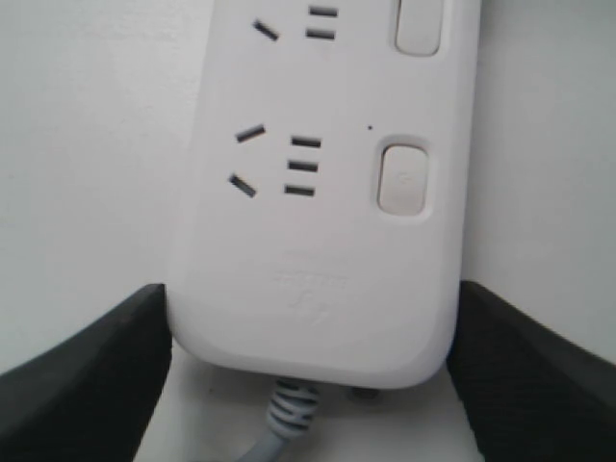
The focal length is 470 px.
The gripper's vertical error to the power strip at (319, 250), expressed in its own frame, is 26 mm up.
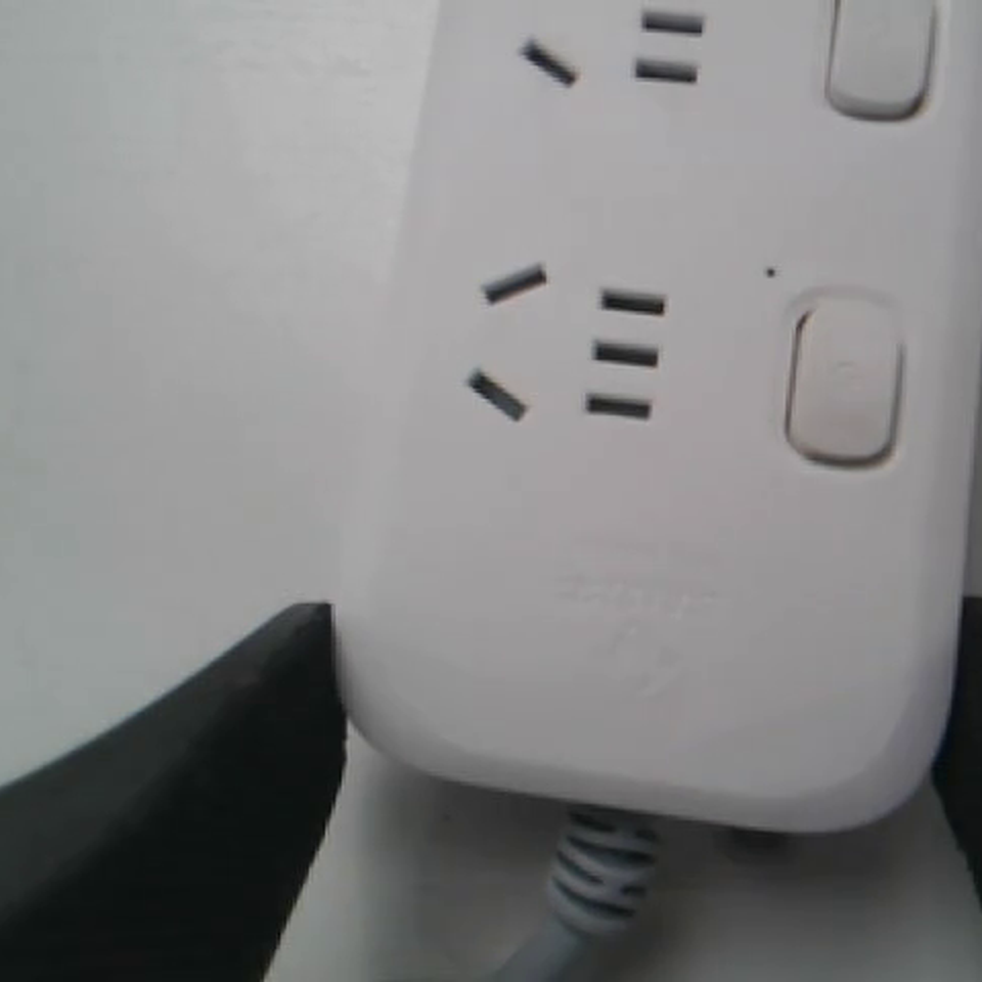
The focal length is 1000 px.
The gripper's vertical error to the strip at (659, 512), expressed in its own frame, is 28 mm up.
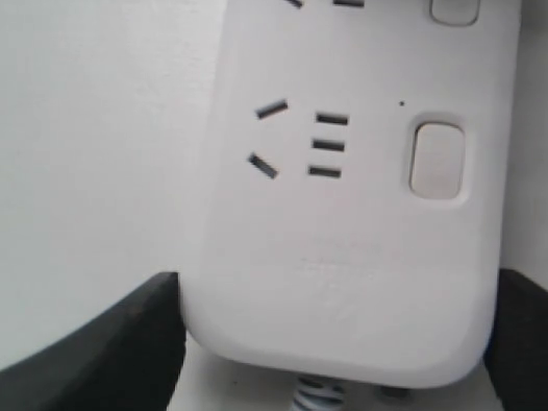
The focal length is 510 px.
The gripper's vertical error to the switches, expressed in its own frame, is 39 mm up.
